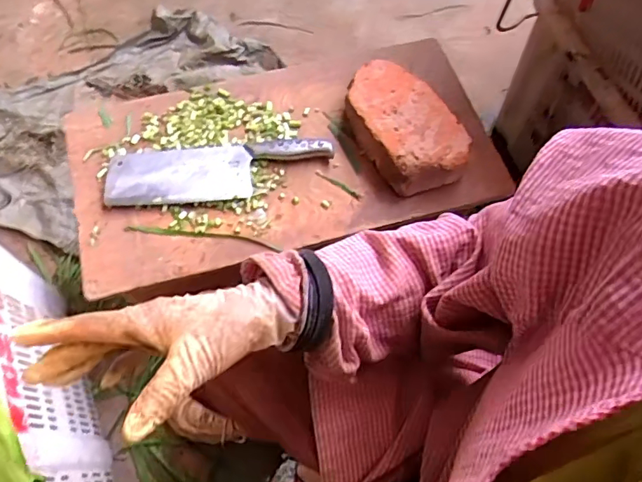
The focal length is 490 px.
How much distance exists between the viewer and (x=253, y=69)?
118.6 centimetres

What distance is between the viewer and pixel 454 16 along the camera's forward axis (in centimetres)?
126.3

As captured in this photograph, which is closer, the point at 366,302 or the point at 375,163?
the point at 366,302

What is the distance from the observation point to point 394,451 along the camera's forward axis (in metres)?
0.433

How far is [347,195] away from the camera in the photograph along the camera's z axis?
68.5 cm

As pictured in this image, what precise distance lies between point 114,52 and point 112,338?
1076 millimetres

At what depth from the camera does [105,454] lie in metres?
0.742

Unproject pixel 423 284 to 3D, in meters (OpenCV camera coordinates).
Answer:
(0.077, 0.033, 0.373)

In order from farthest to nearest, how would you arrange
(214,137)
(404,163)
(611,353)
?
(214,137) > (404,163) > (611,353)

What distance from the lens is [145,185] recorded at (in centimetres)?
67.4

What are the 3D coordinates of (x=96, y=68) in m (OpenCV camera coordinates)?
(-0.527, -0.406, 1.162)

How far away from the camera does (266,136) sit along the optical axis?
71.8 centimetres

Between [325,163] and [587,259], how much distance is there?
481 millimetres

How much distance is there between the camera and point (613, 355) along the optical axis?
21.4 cm

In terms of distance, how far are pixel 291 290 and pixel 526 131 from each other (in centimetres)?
81.8

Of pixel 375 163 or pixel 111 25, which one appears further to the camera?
pixel 111 25

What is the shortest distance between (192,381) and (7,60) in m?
1.262

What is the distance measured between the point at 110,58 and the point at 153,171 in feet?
2.164

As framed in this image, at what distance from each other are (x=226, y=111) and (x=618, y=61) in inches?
22.58

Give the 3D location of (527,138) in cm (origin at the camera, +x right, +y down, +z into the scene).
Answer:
(41.2, -20.5, 98.8)

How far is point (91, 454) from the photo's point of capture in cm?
69.3

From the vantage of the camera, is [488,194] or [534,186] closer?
[534,186]

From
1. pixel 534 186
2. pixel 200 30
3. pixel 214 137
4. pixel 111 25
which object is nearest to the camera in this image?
pixel 534 186
